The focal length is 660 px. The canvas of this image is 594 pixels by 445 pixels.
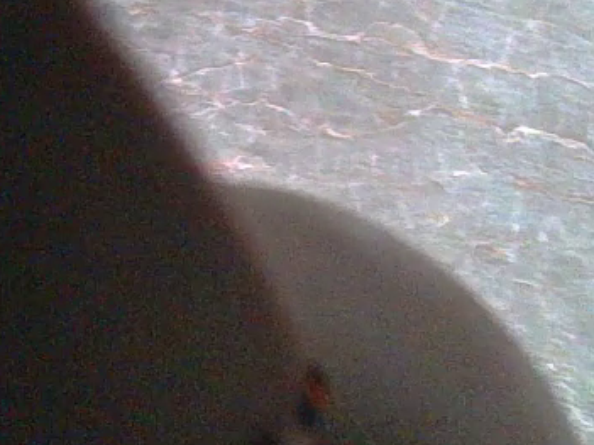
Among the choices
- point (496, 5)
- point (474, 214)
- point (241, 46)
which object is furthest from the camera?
point (496, 5)

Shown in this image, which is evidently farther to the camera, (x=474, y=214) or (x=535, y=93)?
(x=535, y=93)

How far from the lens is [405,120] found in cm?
33.4

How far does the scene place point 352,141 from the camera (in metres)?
0.327

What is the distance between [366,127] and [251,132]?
0.057 metres

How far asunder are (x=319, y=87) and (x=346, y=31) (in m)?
0.042

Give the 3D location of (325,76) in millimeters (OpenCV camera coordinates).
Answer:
(15, -76, 342)

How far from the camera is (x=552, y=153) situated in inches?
13.16

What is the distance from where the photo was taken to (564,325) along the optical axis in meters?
0.297

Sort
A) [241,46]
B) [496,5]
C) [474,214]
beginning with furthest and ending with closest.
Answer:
[496,5]
[241,46]
[474,214]

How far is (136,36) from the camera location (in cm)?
34.3

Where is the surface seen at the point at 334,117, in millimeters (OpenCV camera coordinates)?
(18, -53, 332)

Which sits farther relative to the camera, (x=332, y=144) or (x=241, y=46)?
(x=241, y=46)

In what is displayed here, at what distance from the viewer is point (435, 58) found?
354 millimetres

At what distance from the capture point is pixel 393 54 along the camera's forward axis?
35.2 centimetres

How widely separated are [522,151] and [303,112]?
0.107 metres

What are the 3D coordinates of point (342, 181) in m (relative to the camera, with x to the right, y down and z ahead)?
(0.021, -0.020, 0.316)

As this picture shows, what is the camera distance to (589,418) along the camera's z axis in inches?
11.10

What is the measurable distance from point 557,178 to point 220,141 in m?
0.161

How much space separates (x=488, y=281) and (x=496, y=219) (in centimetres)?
3.1

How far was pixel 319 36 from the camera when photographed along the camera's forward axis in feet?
1.159

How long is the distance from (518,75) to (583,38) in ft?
0.158
